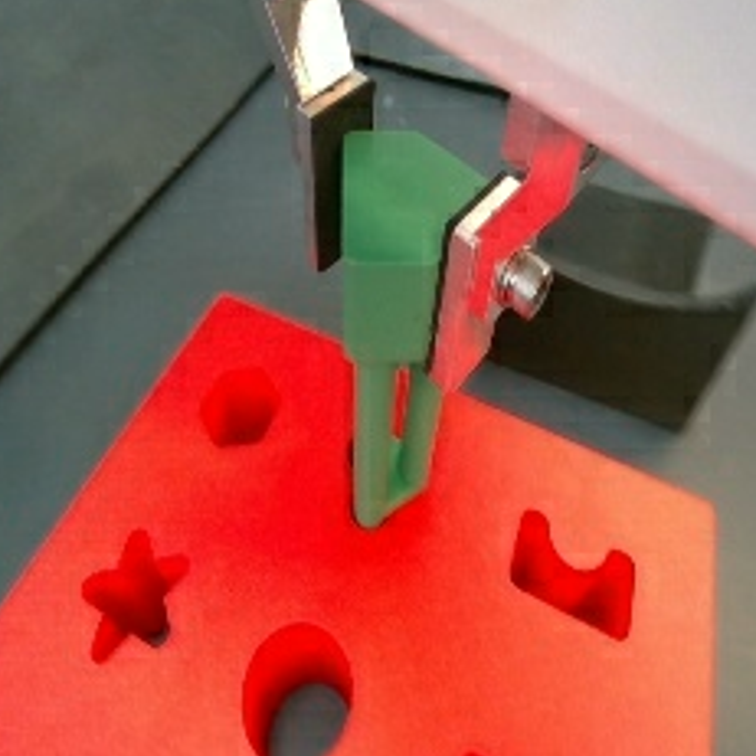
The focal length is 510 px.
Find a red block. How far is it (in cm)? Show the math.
Location: (486, 646)
Endpoints: (37, 557), (711, 557)
Span in pixels = 711 - 37 = 674 px
Physical span ~ 25.2 cm
Distance = focal length * physical span / span in pixels = 510 * 25.2 / 674 = 19.1 cm
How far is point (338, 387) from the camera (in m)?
0.230
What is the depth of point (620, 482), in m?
0.205
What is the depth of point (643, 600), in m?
0.181
